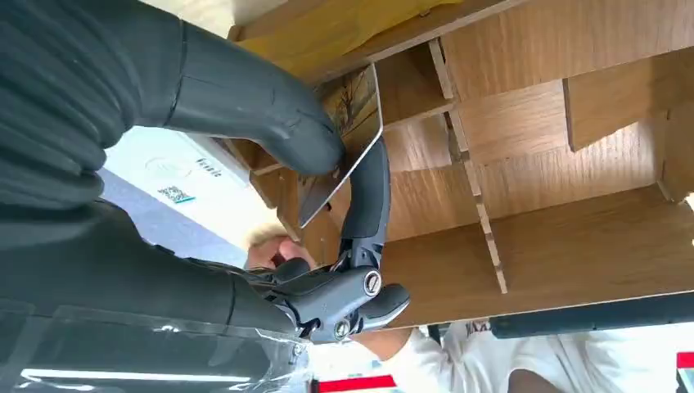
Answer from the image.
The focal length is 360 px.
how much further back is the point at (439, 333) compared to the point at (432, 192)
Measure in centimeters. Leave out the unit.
61.7
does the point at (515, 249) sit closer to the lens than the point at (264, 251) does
Yes.
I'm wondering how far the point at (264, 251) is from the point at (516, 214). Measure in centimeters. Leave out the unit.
29.1
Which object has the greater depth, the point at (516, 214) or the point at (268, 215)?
point at (268, 215)
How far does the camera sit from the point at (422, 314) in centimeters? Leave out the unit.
22.0
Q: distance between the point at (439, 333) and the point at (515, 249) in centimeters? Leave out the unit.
69.7
